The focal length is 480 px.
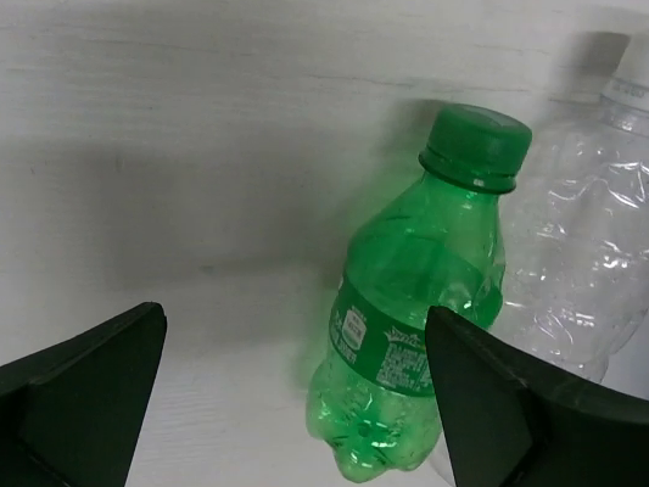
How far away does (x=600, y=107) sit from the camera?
0.19 m

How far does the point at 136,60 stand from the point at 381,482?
30.2 centimetres

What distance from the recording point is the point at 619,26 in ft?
0.58

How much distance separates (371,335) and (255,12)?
110mm

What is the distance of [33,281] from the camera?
0.582 ft

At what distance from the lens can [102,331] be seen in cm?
11.4

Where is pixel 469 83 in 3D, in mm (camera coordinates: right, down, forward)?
(52, -58, 175)

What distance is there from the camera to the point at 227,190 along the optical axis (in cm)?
17.6

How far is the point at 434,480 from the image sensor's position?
0.34 meters

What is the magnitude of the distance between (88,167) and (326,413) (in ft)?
0.44

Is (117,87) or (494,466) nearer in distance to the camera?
(494,466)

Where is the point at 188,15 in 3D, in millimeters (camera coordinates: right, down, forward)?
(-40, -67, 142)

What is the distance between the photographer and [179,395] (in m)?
0.23

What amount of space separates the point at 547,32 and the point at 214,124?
12.0cm

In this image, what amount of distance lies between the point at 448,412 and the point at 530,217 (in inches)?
4.51

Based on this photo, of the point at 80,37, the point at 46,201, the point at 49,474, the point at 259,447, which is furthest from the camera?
the point at 259,447

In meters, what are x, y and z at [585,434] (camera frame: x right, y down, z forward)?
(0.034, 0.025, 0.062)

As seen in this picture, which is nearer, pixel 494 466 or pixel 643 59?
pixel 494 466

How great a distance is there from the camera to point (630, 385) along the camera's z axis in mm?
328

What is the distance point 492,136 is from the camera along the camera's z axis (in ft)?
0.47

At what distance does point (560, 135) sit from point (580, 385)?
0.14 metres

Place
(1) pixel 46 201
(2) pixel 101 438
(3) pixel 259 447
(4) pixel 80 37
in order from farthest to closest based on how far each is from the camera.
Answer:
1. (3) pixel 259 447
2. (1) pixel 46 201
3. (4) pixel 80 37
4. (2) pixel 101 438

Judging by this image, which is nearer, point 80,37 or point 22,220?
point 80,37
